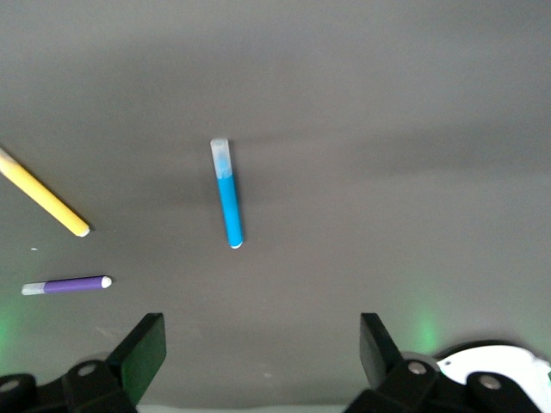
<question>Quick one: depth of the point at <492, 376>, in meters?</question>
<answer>Depth: 0.098 m.</answer>
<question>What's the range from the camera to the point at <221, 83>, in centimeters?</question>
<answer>The depth is 26.9 cm.</answer>
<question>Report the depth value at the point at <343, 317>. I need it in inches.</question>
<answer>It's about 19.0 in away.</answer>
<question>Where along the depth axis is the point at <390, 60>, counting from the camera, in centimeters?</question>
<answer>I'd say 25.1 cm.</answer>
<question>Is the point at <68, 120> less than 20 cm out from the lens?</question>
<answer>no</answer>
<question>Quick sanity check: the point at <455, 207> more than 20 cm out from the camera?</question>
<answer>yes</answer>
